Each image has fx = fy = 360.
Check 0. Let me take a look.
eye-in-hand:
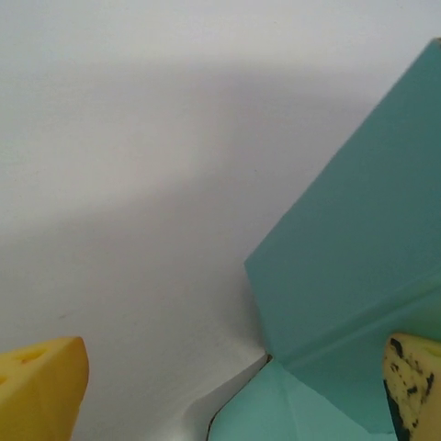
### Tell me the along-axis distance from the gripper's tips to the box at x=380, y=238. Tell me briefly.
About 9 millimetres.

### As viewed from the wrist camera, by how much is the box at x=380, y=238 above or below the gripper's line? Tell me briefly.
Roughly 30 millimetres up.

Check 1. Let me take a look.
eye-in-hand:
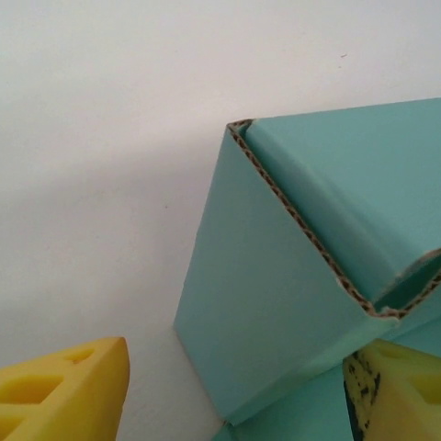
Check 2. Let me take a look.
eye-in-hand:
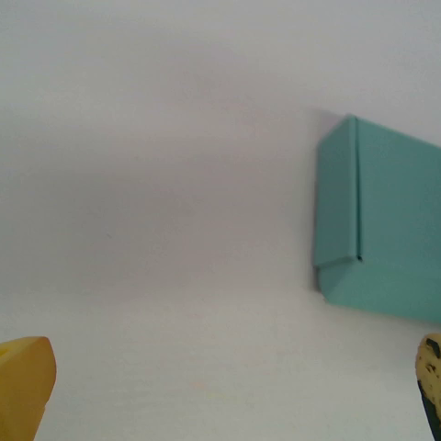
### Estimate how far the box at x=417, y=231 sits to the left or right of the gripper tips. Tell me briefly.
Around 113 millimetres to the right.

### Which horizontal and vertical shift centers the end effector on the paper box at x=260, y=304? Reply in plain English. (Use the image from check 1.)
5 millimetres to the right and 22 millimetres up in the gripper frame.

